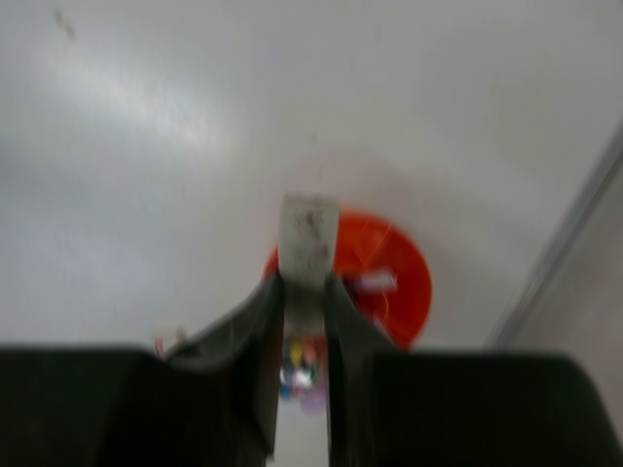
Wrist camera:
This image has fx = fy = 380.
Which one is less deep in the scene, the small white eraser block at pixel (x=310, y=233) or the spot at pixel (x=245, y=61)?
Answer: the small white eraser block at pixel (x=310, y=233)
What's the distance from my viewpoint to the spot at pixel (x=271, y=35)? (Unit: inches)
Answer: around 14.7 inches
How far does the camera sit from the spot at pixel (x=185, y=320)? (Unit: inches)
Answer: around 16.6 inches
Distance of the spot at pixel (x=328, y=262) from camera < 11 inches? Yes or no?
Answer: yes
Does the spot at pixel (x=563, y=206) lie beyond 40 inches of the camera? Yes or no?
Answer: no
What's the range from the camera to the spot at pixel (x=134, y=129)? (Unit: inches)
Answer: around 15.0 inches
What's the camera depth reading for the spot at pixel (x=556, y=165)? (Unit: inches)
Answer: around 16.4 inches
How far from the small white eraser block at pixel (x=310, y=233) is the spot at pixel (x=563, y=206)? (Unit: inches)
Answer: around 15.9 inches
